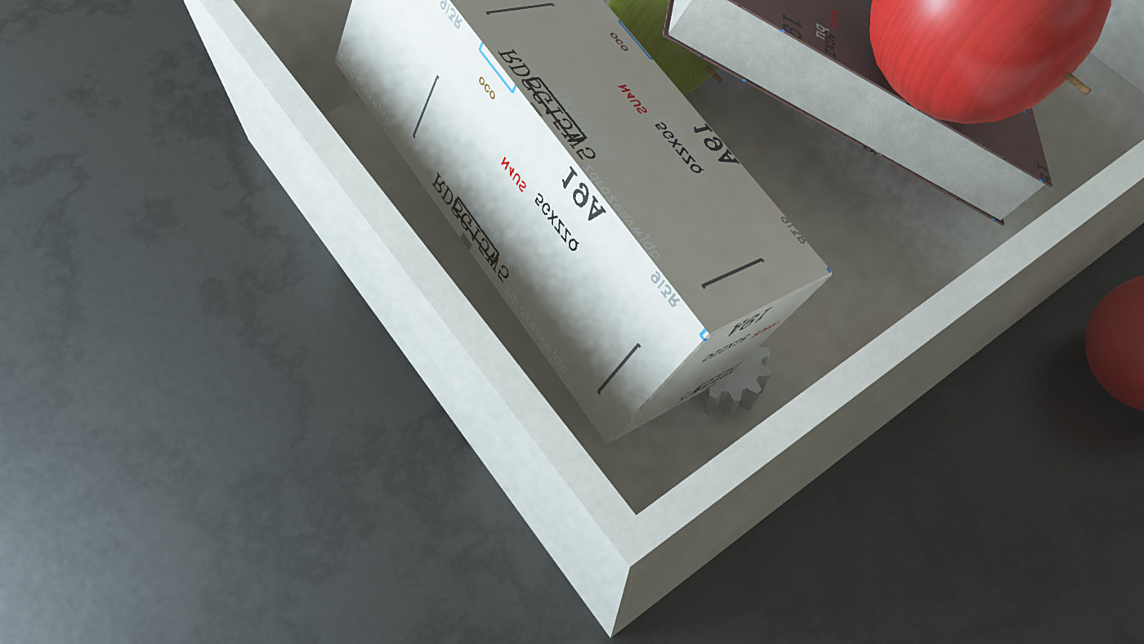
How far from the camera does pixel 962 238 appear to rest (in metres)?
0.45

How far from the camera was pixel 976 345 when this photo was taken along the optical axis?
15.73 inches

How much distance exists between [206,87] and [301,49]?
0.08 meters

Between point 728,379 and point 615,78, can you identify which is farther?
point 728,379

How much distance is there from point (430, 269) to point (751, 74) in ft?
0.55

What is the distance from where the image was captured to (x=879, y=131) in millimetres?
396

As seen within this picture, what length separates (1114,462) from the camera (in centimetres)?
40.3

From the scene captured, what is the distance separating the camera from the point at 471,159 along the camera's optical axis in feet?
1.17

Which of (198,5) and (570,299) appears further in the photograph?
(198,5)

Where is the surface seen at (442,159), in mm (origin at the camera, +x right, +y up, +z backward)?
(-51, 64, -371)

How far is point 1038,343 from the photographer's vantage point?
0.43 m

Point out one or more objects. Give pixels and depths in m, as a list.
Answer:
- box (583,193): 0.318 m

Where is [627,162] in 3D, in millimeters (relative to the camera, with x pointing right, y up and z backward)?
(19, 55, -328)

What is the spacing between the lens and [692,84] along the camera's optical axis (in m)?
0.46

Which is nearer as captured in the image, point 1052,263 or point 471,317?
point 471,317

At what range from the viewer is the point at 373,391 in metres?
0.41

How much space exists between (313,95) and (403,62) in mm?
116

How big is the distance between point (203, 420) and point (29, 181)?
6.51 inches
